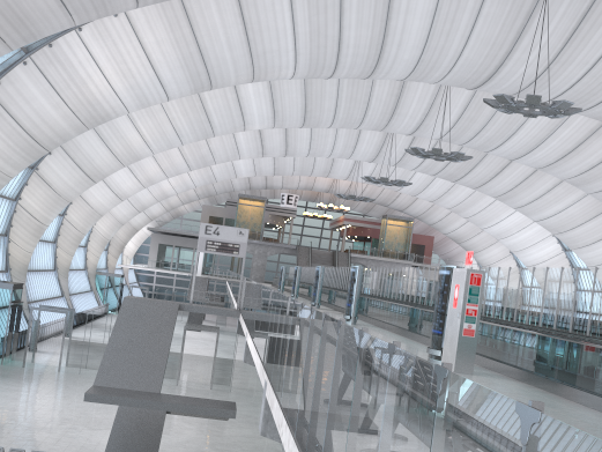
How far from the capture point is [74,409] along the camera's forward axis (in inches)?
1575

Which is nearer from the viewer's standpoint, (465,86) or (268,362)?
(268,362)

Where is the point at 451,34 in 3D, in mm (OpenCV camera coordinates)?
(6664, -8490, 45487)

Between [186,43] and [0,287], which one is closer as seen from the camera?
[186,43]

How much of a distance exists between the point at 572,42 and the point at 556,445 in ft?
149

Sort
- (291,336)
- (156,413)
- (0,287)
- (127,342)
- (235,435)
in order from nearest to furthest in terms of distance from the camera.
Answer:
(291,336), (127,342), (156,413), (235,435), (0,287)

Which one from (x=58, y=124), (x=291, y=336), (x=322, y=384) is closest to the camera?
(x=322, y=384)

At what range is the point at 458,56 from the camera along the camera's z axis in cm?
4722

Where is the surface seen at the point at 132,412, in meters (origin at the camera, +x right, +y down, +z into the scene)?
(-5.03, 5.55, 30.60)

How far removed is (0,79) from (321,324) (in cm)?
3852

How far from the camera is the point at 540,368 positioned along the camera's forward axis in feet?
55.5

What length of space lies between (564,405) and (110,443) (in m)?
17.5

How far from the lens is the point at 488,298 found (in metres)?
26.6

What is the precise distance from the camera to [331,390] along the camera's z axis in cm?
622

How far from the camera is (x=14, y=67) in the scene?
1688 inches

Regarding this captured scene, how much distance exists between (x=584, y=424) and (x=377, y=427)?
8194 mm

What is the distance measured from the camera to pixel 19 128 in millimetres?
45752

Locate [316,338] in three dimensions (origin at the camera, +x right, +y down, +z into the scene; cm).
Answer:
(11, 83, 754)

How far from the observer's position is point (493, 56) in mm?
46890

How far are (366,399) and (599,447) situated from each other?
9.54 feet

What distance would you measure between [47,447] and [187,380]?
22890mm

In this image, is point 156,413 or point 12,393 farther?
point 12,393

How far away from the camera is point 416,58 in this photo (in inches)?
1880
